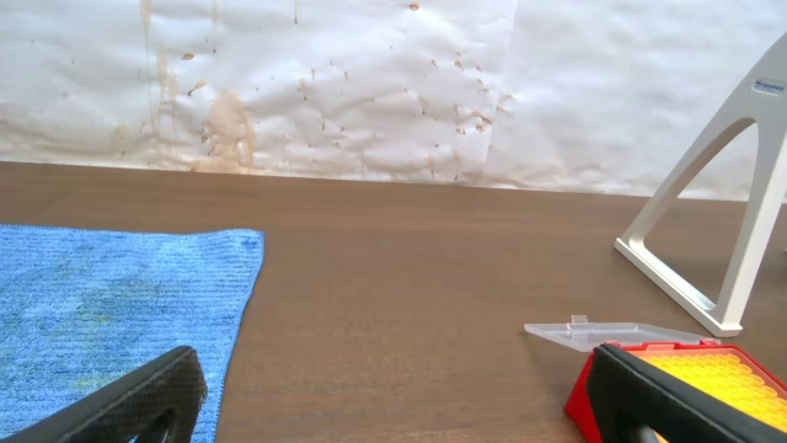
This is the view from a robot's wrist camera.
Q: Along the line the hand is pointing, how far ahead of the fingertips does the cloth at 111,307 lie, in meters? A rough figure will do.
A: Around 0.18 m forward.
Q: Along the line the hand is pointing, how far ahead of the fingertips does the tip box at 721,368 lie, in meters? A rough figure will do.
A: Around 0.14 m forward.
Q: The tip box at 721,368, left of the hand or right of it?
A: Confirmed: right.
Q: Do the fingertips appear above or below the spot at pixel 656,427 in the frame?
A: In the frame, the fingertips are above the spot at pixel 656,427.
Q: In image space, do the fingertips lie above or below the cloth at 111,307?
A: In the picture, the fingertips are below the cloth at 111,307.
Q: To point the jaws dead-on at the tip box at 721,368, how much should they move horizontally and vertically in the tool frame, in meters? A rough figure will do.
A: The gripper should go 0.22 m right and 0.14 m down.
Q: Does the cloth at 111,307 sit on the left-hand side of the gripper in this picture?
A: Yes
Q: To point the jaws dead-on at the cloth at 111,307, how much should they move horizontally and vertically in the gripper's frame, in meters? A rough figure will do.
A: To line the gripper up with the cloth at 111,307 in its own frame, it should move 0.24 m left and 0.14 m down.
